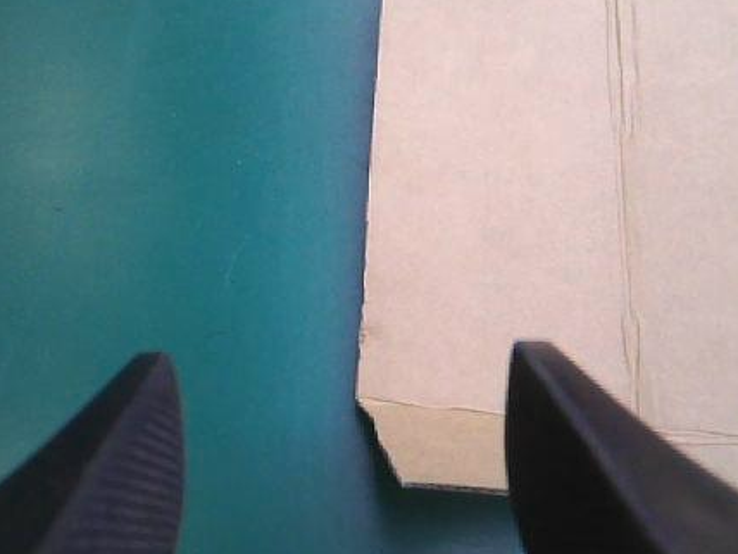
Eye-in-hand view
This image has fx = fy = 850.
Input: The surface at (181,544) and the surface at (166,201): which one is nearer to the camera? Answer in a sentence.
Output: When the surface at (181,544) and the surface at (166,201) are compared by distance to the camera, the closer is the surface at (181,544).
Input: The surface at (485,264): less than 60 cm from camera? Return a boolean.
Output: true
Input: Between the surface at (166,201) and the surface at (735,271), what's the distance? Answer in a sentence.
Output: The distance separating the surface at (166,201) and the surface at (735,271) is roughly 22.4 cm.
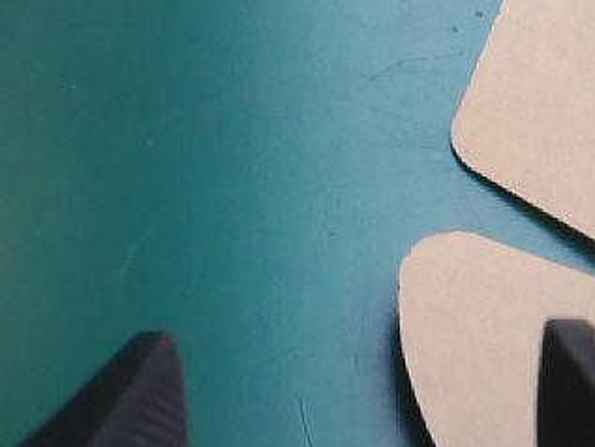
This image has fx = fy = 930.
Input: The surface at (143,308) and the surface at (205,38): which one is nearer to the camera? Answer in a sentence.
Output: When the surface at (143,308) and the surface at (205,38) are compared by distance to the camera, the closer is the surface at (143,308).
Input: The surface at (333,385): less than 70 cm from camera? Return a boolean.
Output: true
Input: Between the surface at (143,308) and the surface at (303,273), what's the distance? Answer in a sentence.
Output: The distance separating the surface at (143,308) and the surface at (303,273) is roughly 5.1 cm.
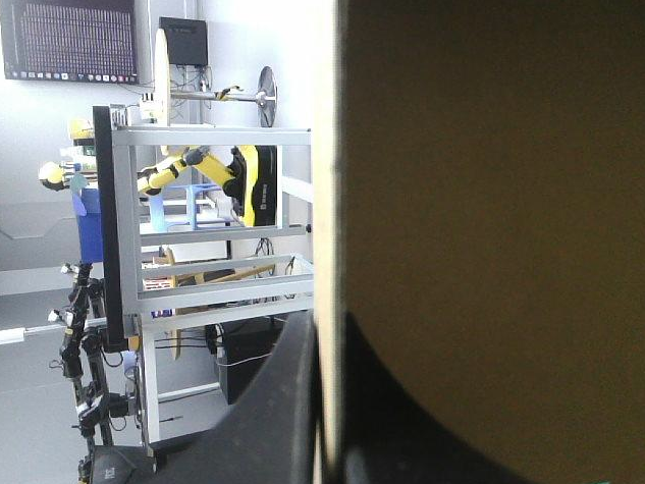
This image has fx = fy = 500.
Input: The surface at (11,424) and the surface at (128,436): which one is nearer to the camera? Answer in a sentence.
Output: When the surface at (11,424) and the surface at (128,436) are compared by distance to the camera, the closer is the surface at (128,436).
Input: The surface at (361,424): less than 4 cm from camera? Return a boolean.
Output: false
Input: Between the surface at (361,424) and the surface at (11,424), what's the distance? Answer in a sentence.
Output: The distance separating the surface at (361,424) and the surface at (11,424) is roughly 421.3 cm.
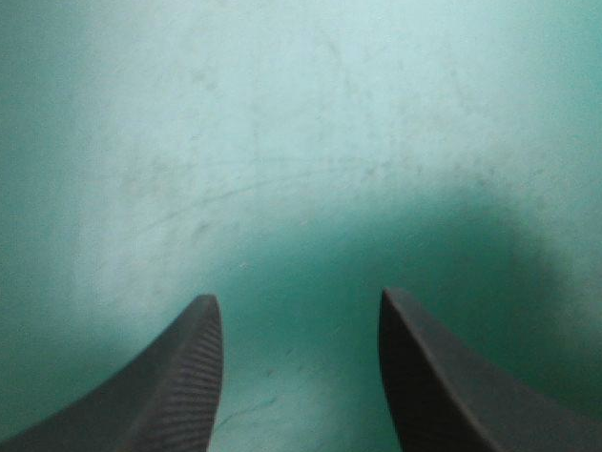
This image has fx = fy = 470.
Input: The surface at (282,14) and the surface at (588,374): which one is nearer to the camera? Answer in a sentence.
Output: When the surface at (282,14) and the surface at (588,374) are compared by distance to the camera, the closer is the surface at (282,14).
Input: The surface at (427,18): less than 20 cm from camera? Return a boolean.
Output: false
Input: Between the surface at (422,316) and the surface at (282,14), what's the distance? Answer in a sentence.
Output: The distance separating the surface at (422,316) and the surface at (282,14) is roughly 24.7 cm.
